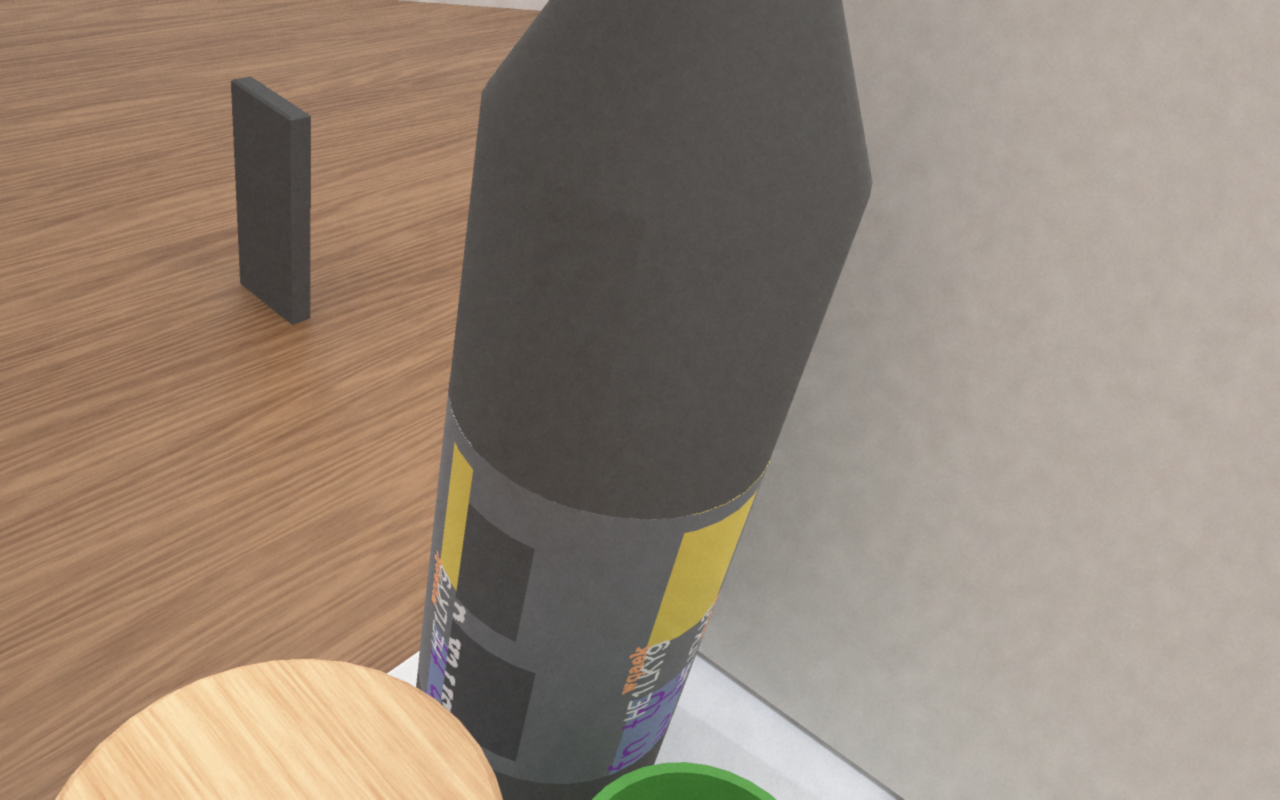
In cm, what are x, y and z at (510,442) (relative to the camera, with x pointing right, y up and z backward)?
(-3.0, -1.0, -23.3)

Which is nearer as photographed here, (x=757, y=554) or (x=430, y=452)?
(x=757, y=554)

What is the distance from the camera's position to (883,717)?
0.359 metres

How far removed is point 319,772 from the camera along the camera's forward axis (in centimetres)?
19.1

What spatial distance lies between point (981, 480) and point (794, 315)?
0.377 feet

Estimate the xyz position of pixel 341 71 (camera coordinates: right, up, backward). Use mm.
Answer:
(-766, 842, -2586)

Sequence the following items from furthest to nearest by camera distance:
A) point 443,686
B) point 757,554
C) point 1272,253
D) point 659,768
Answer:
point 757,554, point 443,686, point 659,768, point 1272,253

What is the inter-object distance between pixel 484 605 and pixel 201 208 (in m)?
1.923

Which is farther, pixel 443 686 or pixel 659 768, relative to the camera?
pixel 443 686

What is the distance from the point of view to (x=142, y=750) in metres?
0.188

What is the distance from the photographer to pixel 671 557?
0.250 m

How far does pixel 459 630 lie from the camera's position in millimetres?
281

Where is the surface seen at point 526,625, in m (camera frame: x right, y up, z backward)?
(-0.030, -0.059, -0.263)

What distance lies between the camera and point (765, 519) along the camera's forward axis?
0.353 metres

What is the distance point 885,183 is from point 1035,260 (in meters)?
0.045

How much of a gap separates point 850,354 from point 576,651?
0.394ft

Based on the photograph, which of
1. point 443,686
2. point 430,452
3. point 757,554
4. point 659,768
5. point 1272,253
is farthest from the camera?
point 430,452

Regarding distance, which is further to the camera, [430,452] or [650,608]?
[430,452]

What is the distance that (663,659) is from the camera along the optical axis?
0.925 ft

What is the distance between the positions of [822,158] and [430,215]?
2.004 meters

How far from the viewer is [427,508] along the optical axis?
1.464m

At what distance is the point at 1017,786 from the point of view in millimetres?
336

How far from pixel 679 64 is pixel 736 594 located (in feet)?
0.778
